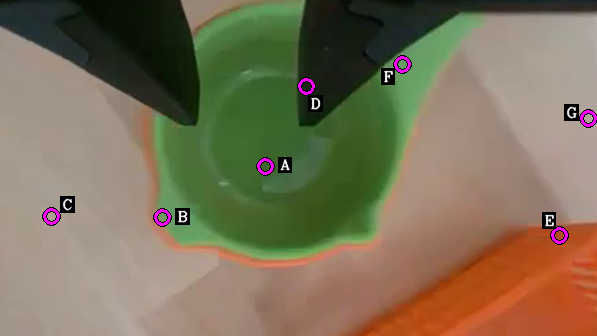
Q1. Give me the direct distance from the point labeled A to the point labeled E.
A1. ~116 millimetres.

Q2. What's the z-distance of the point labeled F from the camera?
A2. ~142 millimetres.

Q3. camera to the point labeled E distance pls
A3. ~175 millimetres.

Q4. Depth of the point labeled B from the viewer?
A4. ~140 millimetres.

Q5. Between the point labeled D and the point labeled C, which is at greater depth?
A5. The point labeled C.

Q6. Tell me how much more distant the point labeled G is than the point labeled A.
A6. ~29 millimetres.

